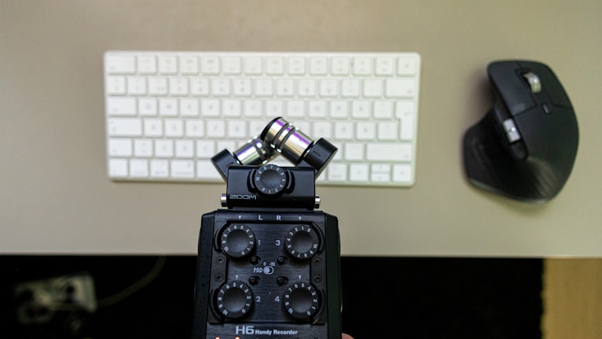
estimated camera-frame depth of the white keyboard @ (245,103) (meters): 0.422
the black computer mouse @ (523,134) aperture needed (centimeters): 9.5
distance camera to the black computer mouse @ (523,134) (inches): 15.3
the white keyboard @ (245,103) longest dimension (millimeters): 283
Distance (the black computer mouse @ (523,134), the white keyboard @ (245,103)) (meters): 0.240
